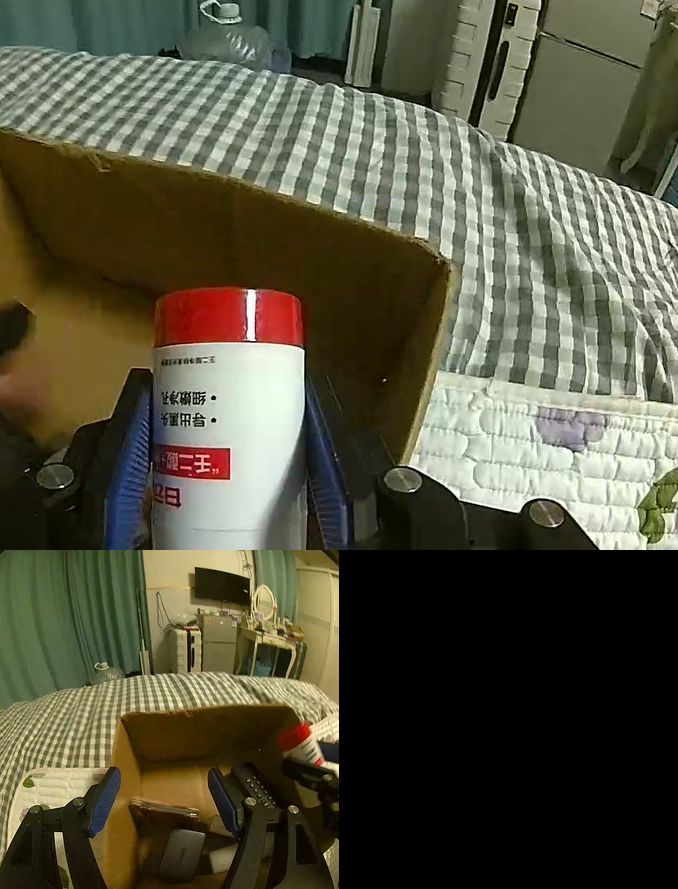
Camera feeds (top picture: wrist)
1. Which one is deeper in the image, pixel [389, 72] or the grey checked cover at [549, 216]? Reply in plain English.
My answer is pixel [389, 72].
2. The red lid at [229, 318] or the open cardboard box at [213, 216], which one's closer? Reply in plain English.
Looks like the red lid.
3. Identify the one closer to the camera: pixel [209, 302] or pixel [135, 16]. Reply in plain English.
Pretty sure it's pixel [209, 302].
